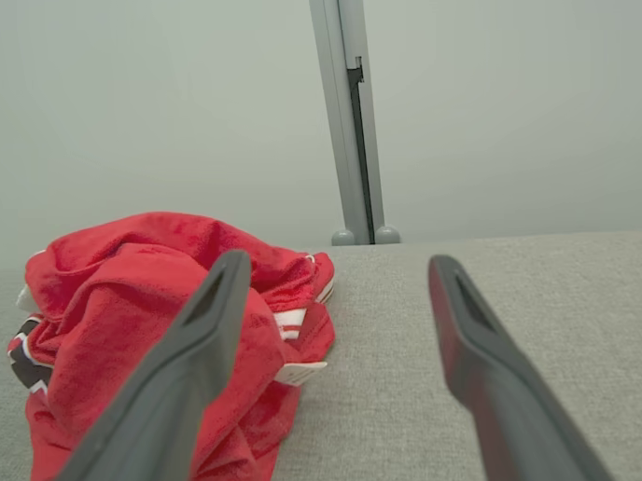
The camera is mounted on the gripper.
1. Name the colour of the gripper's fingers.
Dark grey
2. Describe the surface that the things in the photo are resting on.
They are resting on a flat, light grey surface with a fabric-like texture.
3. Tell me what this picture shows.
A crumpled red cloth item with white and black trim lies on a grey surface in front of pale panels, with two grey gripper fingers in the foreground.
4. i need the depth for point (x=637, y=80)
About 52.8 centimeters.
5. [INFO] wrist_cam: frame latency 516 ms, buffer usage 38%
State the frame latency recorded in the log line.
516 ms
